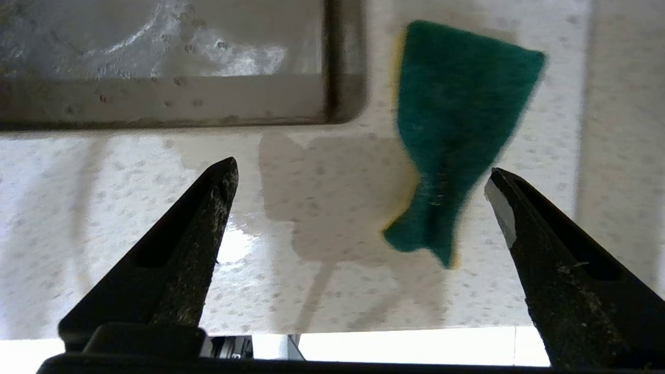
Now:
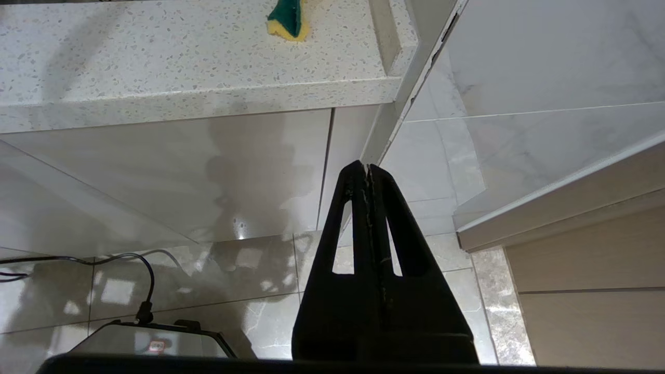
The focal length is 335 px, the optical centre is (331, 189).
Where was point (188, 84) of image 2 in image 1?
[229, 319]
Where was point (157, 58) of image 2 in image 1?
hidden
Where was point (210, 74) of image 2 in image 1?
[264, 299]
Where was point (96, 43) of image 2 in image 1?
[70, 241]
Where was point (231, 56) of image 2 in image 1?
[298, 265]
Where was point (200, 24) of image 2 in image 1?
[245, 199]
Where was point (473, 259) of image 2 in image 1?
hidden
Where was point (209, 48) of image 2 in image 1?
[261, 248]
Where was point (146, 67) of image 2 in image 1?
hidden
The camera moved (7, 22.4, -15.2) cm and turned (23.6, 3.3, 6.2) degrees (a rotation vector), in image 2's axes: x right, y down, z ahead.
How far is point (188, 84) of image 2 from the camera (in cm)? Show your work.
In image 1: (229, 319)
Lens distortion: small
With the camera's turn undone = (229, 319) rotated by (-23.6, -3.3, -6.2) degrees = (199, 545)
Shift in y = 545 - 84 = 461 px
Pixels from centre = 545 - 189 = 356 px
Depth = (focal length · move down - pixels from centre · move ahead) / shift = (335 · 22.4 - 356 · (-15.2)) / 461 = (7504 - (-5411.2)) / 461 = 12915.2 / 461 = 28.0 cm
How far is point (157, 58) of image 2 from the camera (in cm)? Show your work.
In image 1: hidden, so can't triangulate
Depth ≈ 28.4 cm
